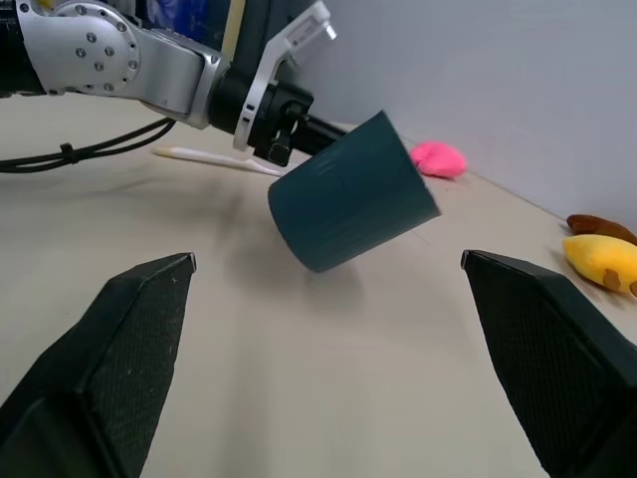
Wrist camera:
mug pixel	348,194
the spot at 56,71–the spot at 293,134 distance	15.4 cm
